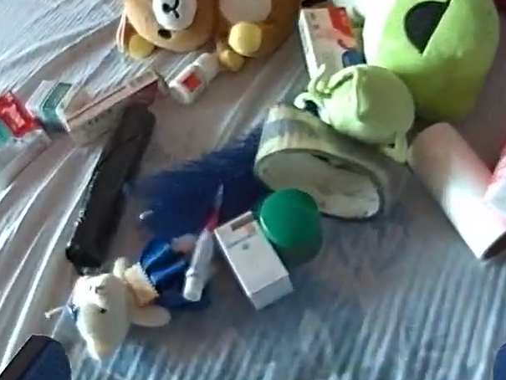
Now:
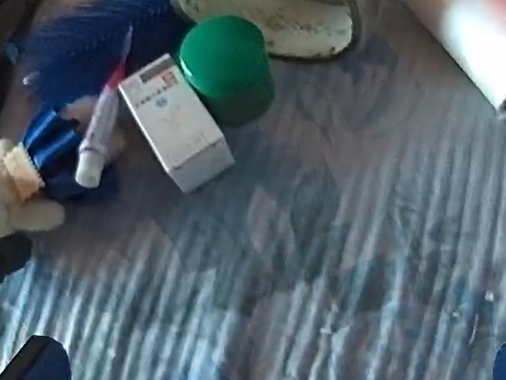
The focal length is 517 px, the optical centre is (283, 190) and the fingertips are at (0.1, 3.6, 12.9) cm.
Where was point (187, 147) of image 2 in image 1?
[262, 280]
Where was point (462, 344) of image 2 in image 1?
out of view
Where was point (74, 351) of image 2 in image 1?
out of view
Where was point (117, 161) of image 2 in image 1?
[210, 283]
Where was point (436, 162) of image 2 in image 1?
[433, 295]
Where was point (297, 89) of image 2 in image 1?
[339, 240]
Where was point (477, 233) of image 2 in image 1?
[458, 345]
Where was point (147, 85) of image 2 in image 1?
[236, 233]
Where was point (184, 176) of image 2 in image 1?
[258, 298]
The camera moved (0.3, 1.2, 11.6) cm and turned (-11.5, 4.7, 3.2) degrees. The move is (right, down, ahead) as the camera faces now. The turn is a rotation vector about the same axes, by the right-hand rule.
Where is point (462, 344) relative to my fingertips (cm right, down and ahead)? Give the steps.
Same point in image 1: out of view, so can't triangulate
Estimated depth ≈ 21.4 cm
Right of the camera ≈ 8.0 cm
Down from the camera ≈ 6.9 cm
Offset = (right, down, depth) - fingertips = (8.0, 6.9, 21.4) - (0.1, 3.6, 12.9) = (7.9, 3.3, 8.5) cm
Would the fingertips close on that exact spot? no
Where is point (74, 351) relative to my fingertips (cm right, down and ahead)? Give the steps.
Same point in image 1: out of view, so can't triangulate
Estimated depth ≈ 23.0 cm
Right of the camera ≈ -10.2 cm
Down from the camera ≈ 7.9 cm
Offset = (right, down, depth) - fingertips = (-10.2, 7.9, 23.0) - (0.1, 3.6, 12.9) = (-10.3, 4.3, 10.1) cm
Would the fingertips close on that exact spot? no
